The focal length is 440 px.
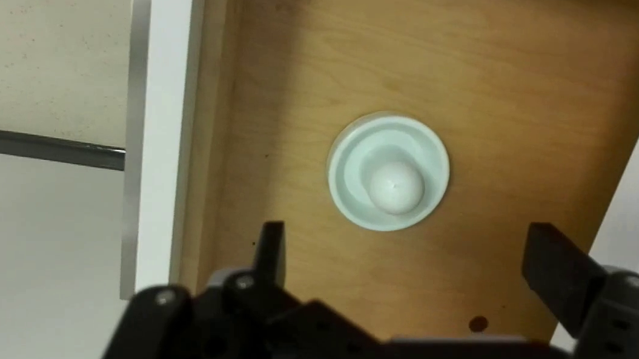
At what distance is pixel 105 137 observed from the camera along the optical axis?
1098 millimetres

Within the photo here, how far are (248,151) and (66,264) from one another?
444 mm

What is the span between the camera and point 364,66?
1.160 ft

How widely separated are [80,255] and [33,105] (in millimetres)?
579

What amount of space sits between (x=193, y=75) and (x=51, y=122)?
1.027m

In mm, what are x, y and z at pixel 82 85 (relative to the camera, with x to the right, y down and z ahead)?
(-561, -224, 1060)

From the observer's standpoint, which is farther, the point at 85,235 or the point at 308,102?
the point at 85,235

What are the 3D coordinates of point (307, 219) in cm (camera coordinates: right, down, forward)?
(-1.0, 3.5, 39.0)

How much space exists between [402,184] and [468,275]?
153 mm

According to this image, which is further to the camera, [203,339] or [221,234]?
[221,234]

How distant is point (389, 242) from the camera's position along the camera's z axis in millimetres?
401

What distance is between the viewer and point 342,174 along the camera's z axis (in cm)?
36.9

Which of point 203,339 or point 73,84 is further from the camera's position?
point 73,84

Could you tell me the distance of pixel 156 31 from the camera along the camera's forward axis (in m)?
0.223

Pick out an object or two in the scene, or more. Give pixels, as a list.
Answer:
- metal handle (138, 139)

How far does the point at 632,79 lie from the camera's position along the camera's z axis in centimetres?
37.3

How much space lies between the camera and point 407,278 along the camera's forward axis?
1.355ft

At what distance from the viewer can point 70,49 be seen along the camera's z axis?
1.033m
